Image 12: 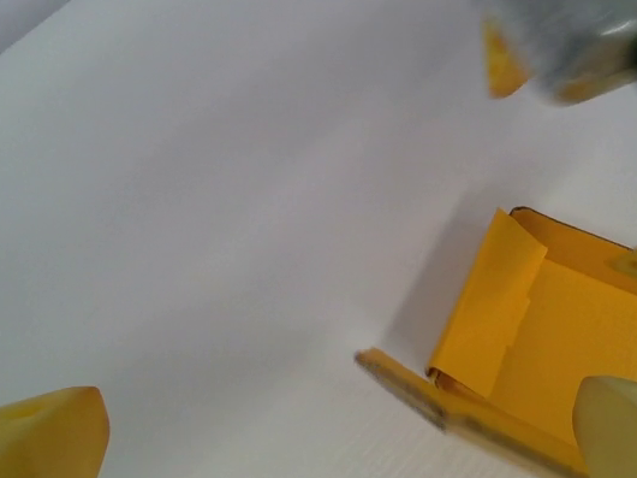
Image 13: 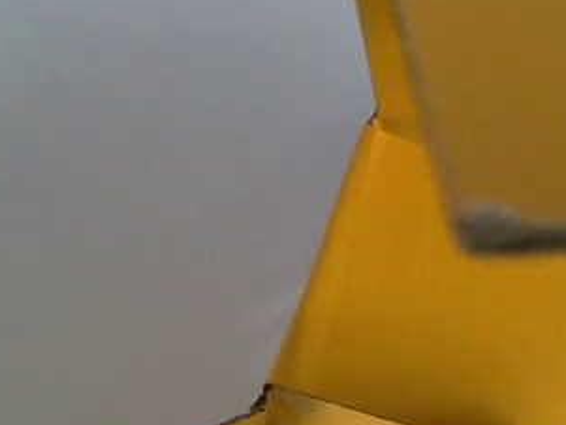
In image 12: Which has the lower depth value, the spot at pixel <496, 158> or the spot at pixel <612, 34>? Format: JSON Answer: {"result": "spot at pixel <612, 34>"}
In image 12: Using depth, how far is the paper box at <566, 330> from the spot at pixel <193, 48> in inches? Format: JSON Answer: {"result_in": 13.7}
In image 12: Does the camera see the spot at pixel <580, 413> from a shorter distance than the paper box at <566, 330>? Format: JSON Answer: {"result": true}
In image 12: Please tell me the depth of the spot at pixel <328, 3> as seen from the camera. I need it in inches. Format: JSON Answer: {"result_in": 15.4}
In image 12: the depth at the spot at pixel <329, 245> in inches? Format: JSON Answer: {"result_in": 12.5}
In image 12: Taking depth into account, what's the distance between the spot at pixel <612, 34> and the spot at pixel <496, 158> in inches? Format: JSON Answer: {"result_in": 8.2}
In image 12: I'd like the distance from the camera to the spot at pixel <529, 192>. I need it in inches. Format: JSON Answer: {"result_in": 12.3}
